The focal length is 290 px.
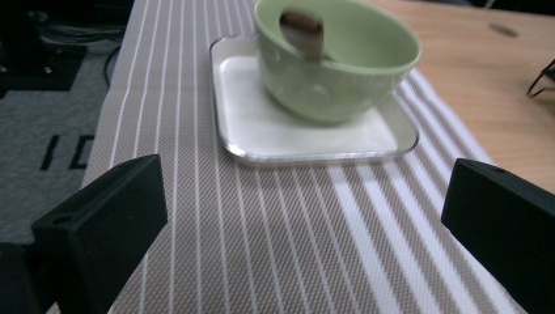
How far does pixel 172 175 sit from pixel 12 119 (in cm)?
112.0

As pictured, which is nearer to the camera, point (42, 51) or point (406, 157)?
point (406, 157)

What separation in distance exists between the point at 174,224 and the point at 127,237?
9.4 centimetres

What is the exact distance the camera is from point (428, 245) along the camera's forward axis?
0.18 m

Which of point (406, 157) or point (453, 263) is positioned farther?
point (406, 157)

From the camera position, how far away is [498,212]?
7.2 cm

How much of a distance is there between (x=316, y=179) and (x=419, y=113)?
141mm

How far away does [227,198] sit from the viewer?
17.5cm

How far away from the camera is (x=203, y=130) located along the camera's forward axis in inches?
8.18

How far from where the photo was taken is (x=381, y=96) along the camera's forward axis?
0.641 feet

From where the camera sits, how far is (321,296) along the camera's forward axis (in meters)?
0.15

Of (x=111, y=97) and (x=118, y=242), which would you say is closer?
(x=118, y=242)

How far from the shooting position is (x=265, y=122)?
220 millimetres

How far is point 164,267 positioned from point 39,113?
114.6cm

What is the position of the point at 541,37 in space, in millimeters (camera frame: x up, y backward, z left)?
(200, -472, -439)

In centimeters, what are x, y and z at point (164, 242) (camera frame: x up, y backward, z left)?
(-4.5, -15.1, 6.0)

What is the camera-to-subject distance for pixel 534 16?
54.6 cm

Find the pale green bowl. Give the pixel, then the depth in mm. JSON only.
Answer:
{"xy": [337, 55], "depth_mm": 264}
